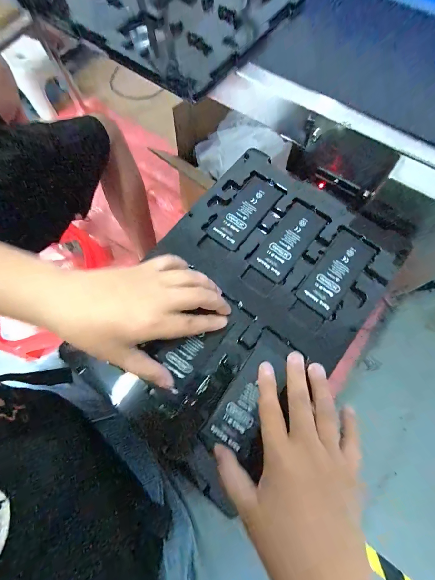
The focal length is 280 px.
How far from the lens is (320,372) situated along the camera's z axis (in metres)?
0.259

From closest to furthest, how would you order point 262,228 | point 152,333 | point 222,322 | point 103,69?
point 152,333, point 222,322, point 262,228, point 103,69

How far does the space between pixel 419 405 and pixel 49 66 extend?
2.119 meters

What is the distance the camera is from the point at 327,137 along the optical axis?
31.8 centimetres

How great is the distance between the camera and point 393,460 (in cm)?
103.3

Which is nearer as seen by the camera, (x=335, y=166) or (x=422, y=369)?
(x=335, y=166)

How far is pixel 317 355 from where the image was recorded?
0.271 metres

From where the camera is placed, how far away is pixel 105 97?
57.76 inches

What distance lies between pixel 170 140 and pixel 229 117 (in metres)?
0.374

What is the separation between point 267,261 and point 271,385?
13.1 centimetres

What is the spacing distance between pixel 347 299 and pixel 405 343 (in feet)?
3.106

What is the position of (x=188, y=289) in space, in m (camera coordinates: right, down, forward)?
(-0.026, 0.000, 0.245)

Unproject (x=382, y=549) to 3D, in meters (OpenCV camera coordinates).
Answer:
(0.560, 0.880, 0.941)

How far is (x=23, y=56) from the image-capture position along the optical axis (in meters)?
1.215

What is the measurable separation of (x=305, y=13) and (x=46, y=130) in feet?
1.905

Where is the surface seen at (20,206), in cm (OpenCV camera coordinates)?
(-52.0, -21.9, 73.1)

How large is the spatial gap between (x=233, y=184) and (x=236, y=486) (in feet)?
0.999

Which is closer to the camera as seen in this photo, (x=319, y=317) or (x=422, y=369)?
(x=319, y=317)

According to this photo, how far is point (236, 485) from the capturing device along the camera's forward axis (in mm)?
212

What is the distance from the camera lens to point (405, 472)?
0.980m

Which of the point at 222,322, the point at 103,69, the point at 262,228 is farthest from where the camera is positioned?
the point at 103,69

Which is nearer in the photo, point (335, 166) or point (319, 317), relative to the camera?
point (319, 317)

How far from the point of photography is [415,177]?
275 mm
